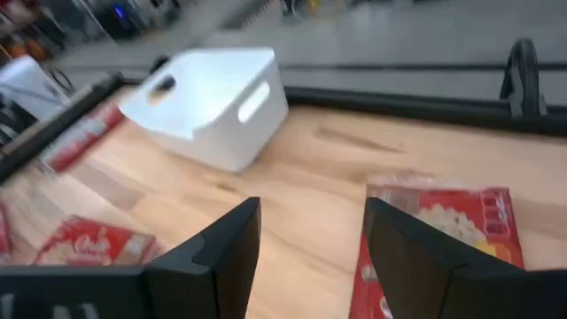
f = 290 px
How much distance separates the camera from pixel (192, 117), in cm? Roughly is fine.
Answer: 46 centimetres
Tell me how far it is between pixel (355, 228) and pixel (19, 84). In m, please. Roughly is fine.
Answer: 3.56 metres
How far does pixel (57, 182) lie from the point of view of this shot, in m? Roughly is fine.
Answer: 0.47 metres
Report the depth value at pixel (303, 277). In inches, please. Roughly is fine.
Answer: 9 inches
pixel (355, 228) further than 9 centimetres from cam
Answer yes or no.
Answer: yes
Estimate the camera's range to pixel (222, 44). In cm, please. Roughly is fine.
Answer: 286 centimetres
